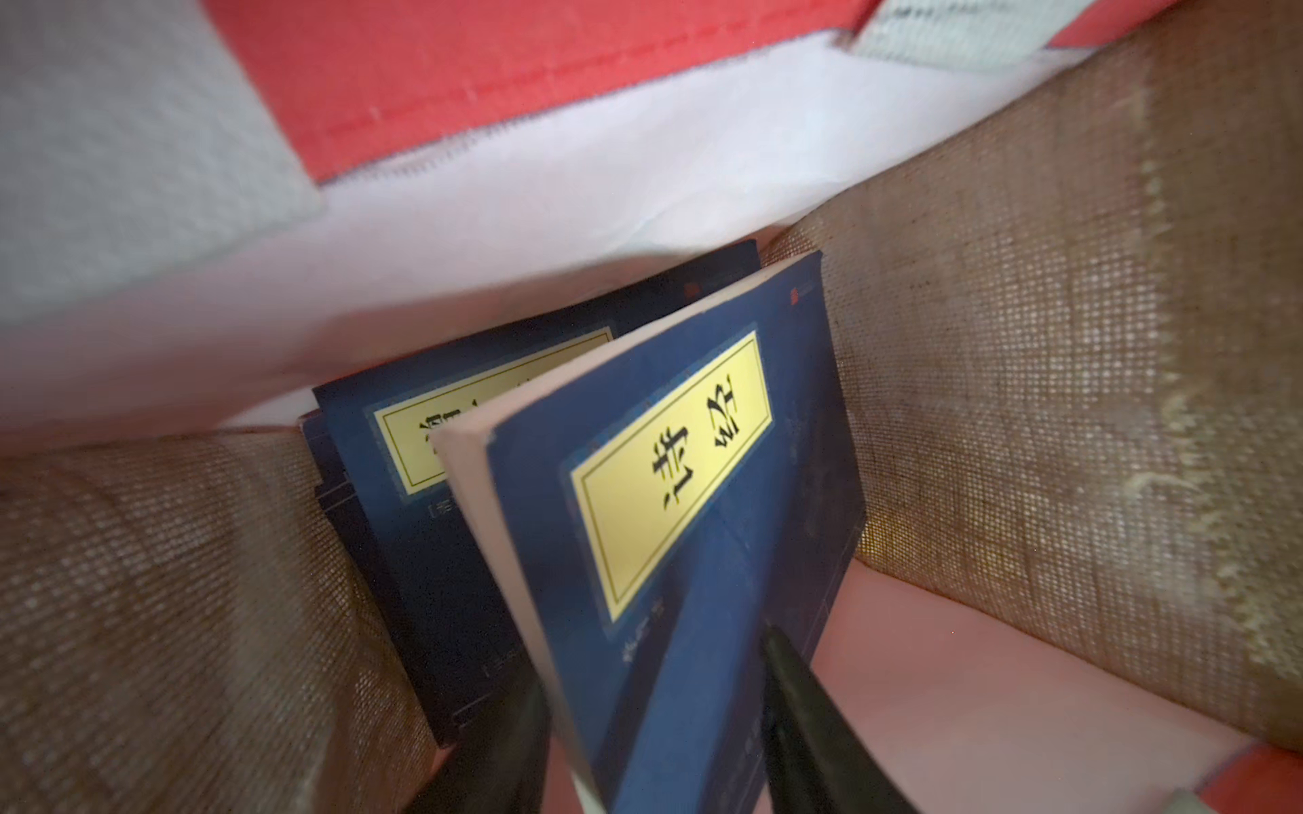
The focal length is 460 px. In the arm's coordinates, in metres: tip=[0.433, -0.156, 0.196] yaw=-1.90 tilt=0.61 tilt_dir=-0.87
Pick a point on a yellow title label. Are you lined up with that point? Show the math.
Yellow title label: pixel (645, 484)
Where the gripper would land if lowered vertically: (654, 657)
Error right in the image ≈ -0.001 m
Error up in the image ≈ 0.034 m
Image right, in the arm's axes = (cos(yaw), sin(yaw)) = (cos(-1.90), sin(-1.90)) = (-0.323, -0.946)
Image up, in the arm's axes = (-sin(yaw), cos(yaw)) = (0.946, -0.323)
Move = error right × image right + error up × image up = -0.001 × (-0.323, -0.946) + 0.034 × (0.946, -0.323) = (0.032, -0.010) m
Target = tip + move = (0.433, -0.156) + (0.032, -0.010) = (0.465, -0.166) m
Distance to move = √(0.032² + (-0.010)²) = 0.034 m
Lined up (within 0.02 m)? 0.034 ≥ 0.02, so no
